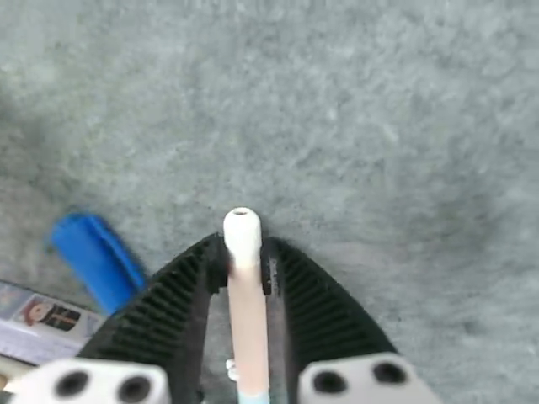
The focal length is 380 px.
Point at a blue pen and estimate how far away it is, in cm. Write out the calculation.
Location: (82, 239)
Opposite edges: (76, 274), (120, 241)
Apparent size = sqrt((120 - 76)^2 + (274 - 241)^2) = 55 px
Actual size: about 1.7 cm
Depth = focal length * actual size / apparent size = 380 * 1.7 / 55 = 11.7 cm
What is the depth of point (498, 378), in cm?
13.8
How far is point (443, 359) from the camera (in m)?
0.136
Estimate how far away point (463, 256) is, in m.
0.120
